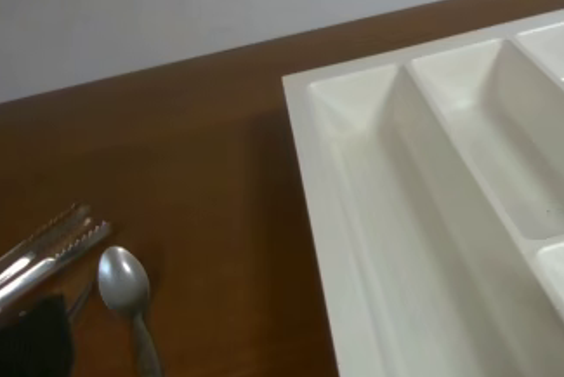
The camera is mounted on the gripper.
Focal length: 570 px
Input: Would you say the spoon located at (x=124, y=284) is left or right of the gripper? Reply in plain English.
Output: In the photo, the spoon located at (x=124, y=284) is found to the left of the gripper.
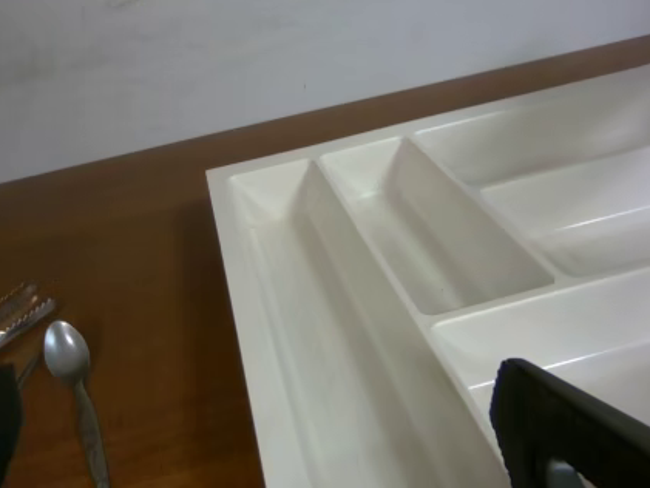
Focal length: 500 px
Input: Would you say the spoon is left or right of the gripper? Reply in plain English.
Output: In the photo, the spoon is found to the left of the gripper.
